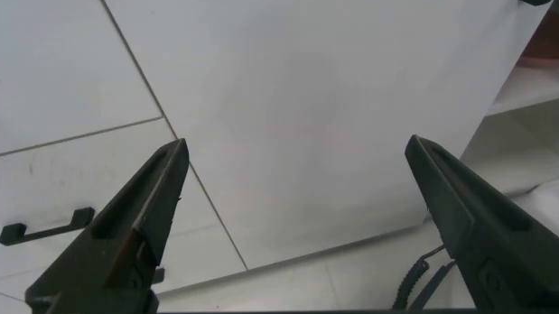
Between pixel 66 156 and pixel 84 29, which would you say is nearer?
pixel 84 29

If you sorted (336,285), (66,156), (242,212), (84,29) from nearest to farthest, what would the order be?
(84,29) < (66,156) < (242,212) < (336,285)

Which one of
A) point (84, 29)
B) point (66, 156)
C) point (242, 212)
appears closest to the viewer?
point (84, 29)

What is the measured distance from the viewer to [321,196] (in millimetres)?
417

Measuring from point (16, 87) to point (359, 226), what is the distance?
504 mm

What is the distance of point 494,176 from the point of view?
2.085 feet

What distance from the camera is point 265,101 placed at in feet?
0.865

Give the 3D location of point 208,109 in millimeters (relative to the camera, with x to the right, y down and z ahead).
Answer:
(-62, -41, 256)

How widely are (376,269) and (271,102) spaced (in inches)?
21.25

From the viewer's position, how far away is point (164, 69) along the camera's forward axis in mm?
218

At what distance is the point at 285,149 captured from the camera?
0.320 m

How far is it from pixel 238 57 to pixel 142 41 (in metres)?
0.067

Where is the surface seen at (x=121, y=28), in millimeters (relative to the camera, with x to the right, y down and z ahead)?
(-103, -84, 190)

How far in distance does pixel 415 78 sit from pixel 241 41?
0.574ft

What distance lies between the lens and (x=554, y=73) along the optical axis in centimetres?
42.1

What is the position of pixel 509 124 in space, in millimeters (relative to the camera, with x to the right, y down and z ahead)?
(561, -78, 713)

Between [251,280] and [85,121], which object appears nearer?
[85,121]

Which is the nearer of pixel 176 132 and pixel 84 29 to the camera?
pixel 84 29

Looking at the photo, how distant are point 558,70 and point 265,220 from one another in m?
0.476

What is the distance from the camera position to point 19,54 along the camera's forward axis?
0.619 feet

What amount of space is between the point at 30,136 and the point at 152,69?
0.397ft

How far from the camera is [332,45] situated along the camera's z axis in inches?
9.31

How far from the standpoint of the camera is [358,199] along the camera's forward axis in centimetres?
45.3
